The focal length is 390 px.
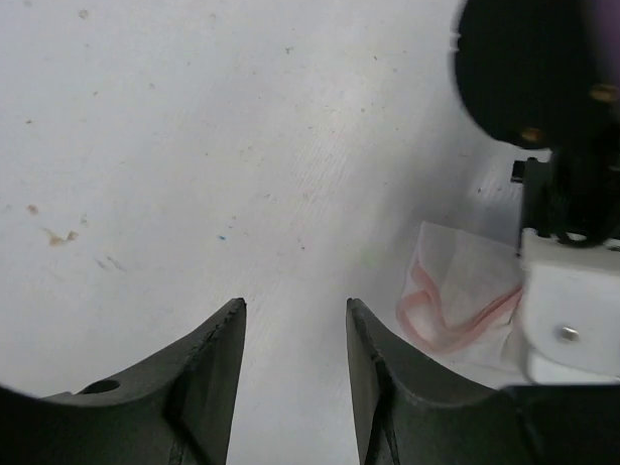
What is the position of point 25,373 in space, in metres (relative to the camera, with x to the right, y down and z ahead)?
(-0.219, 0.109, 0.303)

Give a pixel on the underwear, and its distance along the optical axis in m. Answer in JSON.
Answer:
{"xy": [457, 297], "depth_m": 0.300}

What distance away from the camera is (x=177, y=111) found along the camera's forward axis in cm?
31.7

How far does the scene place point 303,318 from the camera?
302mm

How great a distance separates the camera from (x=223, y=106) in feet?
1.037

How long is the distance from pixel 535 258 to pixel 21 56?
39.5cm

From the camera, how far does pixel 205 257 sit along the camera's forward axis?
12.08 inches

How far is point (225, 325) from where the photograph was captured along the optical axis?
0.366 ft

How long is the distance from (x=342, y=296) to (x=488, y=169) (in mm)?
153

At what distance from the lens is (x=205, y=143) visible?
0.314 meters

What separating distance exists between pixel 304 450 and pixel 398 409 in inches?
10.68

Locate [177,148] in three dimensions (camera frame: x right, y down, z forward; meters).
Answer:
(-0.105, -0.066, 0.314)

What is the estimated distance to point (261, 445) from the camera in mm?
295

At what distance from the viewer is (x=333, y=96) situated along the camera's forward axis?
0.315m

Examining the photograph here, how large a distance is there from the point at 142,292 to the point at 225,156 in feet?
0.405

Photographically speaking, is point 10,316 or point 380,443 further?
point 10,316

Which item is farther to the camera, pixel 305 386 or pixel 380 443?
pixel 305 386
